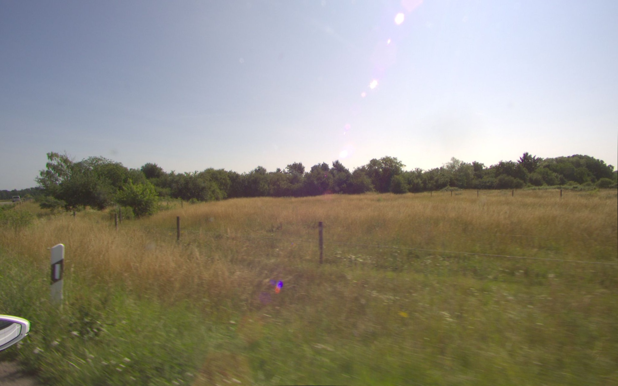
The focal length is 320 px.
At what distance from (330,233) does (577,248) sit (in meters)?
9.80

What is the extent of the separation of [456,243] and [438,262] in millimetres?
3294

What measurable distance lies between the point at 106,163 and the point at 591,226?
280 feet

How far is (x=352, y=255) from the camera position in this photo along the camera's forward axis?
950 centimetres

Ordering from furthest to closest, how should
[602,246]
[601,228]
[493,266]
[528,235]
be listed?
[601,228] → [528,235] → [602,246] → [493,266]

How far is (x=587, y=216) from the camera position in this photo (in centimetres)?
1602

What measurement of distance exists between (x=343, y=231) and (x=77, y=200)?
4104 centimetres

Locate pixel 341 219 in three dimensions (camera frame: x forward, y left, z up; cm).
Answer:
(1855, -190, -114)

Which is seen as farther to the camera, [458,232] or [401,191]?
[401,191]

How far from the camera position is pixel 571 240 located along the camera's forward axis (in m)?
10.8

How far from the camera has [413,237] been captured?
12.9 metres

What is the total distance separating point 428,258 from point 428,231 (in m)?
4.24

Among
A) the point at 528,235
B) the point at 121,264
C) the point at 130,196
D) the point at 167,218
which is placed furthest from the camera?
the point at 130,196

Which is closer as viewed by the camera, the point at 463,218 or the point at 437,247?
the point at 437,247

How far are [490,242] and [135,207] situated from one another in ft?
94.7

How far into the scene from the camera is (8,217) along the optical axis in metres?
14.0

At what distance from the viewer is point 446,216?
1827cm

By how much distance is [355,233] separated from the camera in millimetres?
15543

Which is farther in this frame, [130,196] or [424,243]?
[130,196]

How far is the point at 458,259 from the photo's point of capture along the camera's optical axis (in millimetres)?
10450

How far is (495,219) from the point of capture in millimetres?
15771

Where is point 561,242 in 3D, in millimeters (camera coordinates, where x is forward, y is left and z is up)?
(10878, -8687, -1438)

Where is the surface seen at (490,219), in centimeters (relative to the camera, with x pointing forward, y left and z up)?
(1583, -905, -100)
